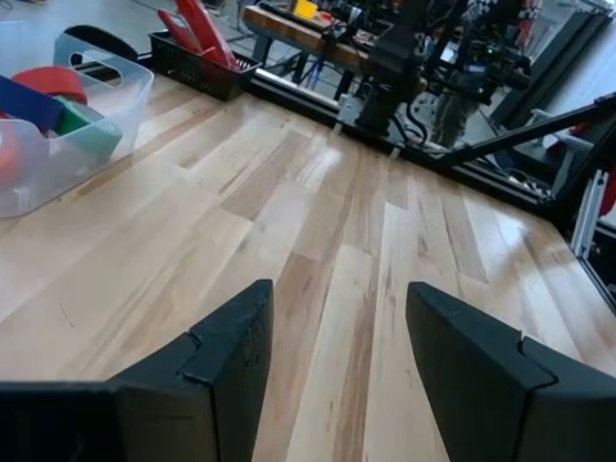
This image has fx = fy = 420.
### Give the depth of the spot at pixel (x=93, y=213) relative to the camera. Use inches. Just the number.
12

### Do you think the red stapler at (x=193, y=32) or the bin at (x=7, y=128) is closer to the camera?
bin

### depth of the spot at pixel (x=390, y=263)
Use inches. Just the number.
16

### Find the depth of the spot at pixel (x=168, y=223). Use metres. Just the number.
0.34

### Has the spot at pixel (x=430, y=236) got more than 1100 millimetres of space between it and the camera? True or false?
False

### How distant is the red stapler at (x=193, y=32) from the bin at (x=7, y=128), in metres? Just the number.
0.45

